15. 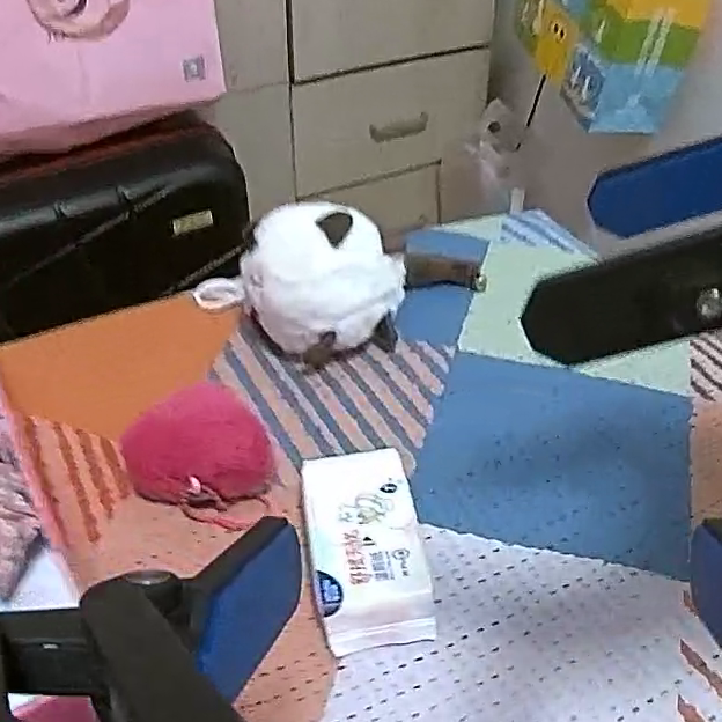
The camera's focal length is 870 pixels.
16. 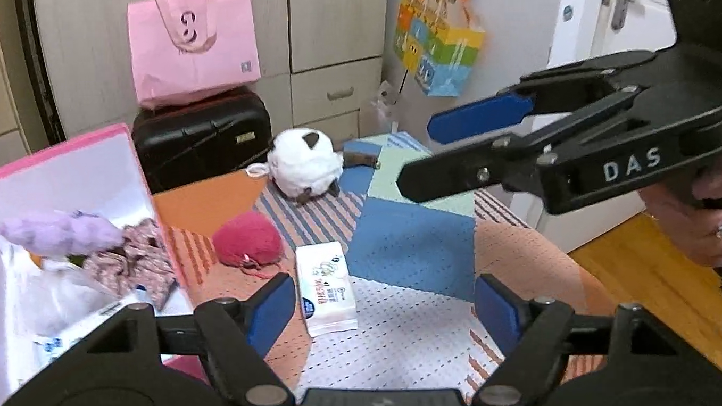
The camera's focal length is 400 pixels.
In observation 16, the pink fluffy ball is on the left.
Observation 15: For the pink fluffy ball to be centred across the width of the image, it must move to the right.
